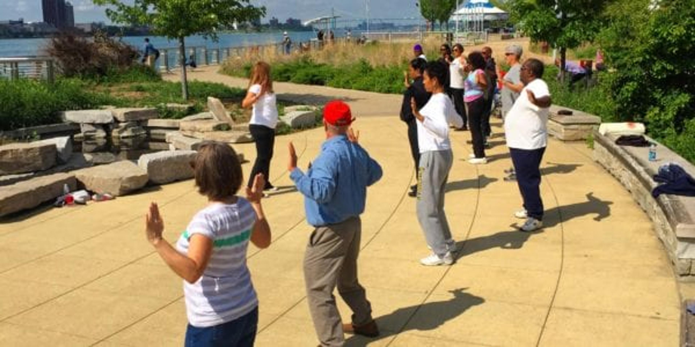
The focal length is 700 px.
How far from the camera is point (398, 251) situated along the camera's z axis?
689 cm

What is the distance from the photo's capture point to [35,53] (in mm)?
23844

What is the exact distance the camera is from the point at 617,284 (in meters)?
5.85

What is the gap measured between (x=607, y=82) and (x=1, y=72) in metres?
13.9

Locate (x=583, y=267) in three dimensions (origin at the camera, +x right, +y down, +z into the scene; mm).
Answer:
(2106, 835, 6273)

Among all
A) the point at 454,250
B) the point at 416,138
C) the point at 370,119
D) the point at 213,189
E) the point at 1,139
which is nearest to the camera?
the point at 213,189

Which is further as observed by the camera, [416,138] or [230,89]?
[230,89]

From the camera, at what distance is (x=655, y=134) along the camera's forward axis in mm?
11312

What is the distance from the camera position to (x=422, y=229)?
6711 mm

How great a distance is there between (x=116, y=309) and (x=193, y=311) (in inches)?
104

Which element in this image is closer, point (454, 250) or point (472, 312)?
point (472, 312)

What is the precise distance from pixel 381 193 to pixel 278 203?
1371mm

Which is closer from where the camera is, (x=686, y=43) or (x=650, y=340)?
(x=650, y=340)

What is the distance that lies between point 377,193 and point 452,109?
2927mm

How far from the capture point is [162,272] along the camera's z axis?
21.2ft

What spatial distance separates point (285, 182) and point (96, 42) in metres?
15.4

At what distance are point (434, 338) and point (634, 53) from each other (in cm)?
809

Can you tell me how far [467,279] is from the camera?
6055mm

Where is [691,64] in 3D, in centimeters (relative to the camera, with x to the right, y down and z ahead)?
(534, -170, 1092)

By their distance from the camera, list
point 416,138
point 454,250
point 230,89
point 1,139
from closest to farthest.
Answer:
point 454,250, point 416,138, point 1,139, point 230,89

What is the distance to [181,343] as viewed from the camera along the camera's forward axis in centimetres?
499

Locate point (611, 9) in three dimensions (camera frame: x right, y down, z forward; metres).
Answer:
(5.43, -3.39, 14.47)

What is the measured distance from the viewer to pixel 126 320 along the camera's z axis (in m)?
5.39
